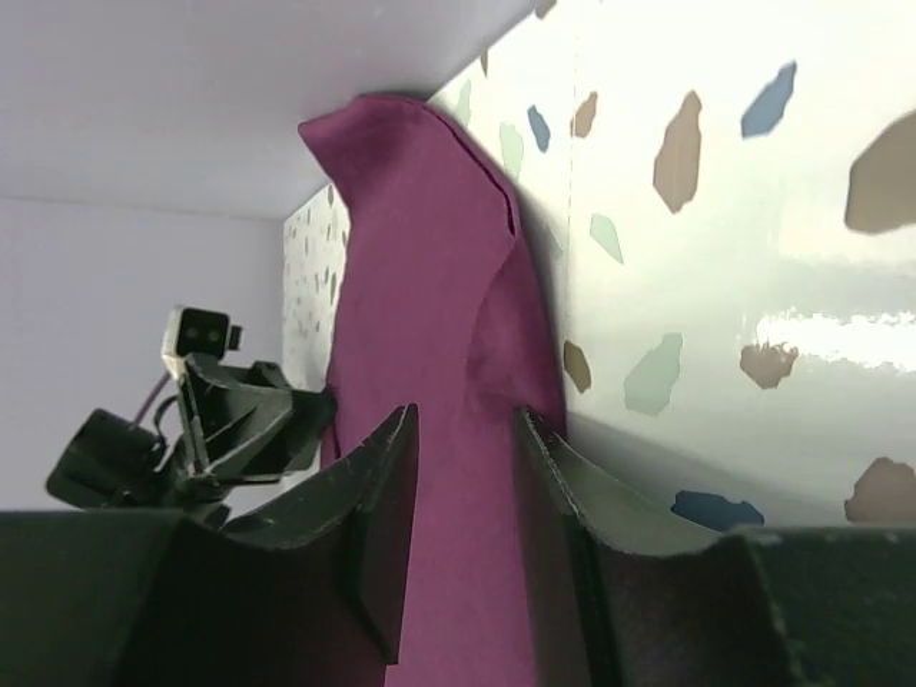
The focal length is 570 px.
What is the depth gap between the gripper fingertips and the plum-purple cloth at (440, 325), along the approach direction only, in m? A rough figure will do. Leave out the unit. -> 0.06
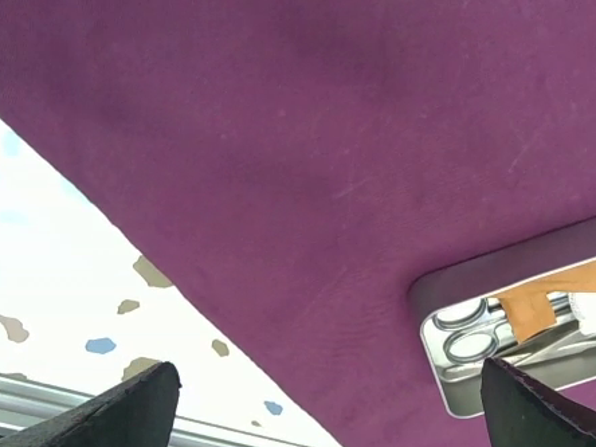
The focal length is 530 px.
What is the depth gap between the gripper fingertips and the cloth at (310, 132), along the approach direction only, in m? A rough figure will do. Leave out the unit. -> 0.11
